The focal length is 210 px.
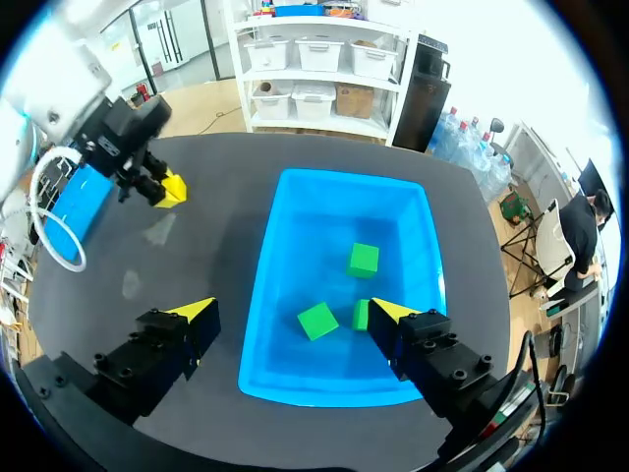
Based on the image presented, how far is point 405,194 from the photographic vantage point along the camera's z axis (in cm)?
22.3

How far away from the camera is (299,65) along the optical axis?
1109 millimetres

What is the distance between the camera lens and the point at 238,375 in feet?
0.590

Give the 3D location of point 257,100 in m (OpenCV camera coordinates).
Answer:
(-0.312, -0.920, 1.260)

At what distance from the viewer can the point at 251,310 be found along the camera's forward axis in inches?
5.93

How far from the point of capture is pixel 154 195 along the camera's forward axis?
8.70 inches

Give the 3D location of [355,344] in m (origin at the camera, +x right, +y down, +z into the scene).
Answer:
(0.058, 0.124, 0.194)

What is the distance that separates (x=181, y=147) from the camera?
38.8cm

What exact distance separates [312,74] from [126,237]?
1.284 m

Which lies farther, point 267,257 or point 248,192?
point 248,192

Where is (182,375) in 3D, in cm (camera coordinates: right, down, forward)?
(-5.3, 6.5, 6.4)

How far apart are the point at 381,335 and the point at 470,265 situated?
255 millimetres

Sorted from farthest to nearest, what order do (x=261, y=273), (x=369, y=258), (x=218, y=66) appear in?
1. (x=218, y=66)
2. (x=369, y=258)
3. (x=261, y=273)

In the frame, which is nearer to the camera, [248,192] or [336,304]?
[336,304]

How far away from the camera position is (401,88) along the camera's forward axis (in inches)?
38.78

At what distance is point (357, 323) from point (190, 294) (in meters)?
0.200

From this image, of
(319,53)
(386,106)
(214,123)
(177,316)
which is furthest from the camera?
(214,123)

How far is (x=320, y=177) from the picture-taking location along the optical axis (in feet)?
0.732

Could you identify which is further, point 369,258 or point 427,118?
point 427,118

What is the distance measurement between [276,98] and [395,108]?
0.822 metres

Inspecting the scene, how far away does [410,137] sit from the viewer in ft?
4.467

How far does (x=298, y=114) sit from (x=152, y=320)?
1542mm

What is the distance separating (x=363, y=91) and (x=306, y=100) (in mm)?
420
